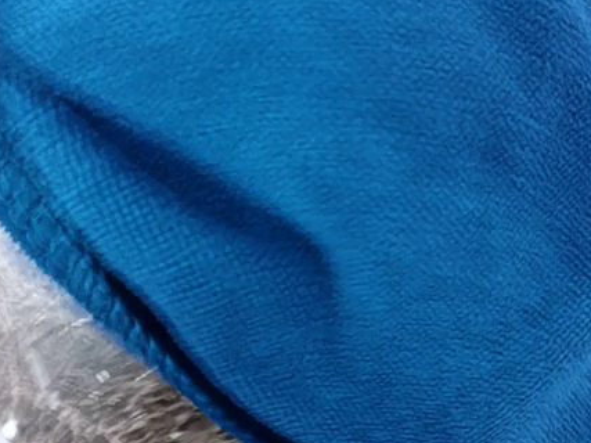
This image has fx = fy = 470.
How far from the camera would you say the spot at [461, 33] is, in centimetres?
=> Approx. 6.9 cm.
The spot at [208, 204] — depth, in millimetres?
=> Approx. 74 mm.
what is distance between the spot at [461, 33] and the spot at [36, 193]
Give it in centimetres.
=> Approx. 7.5 cm.
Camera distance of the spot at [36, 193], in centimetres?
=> Approx. 7.1 cm.
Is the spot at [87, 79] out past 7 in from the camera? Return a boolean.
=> False
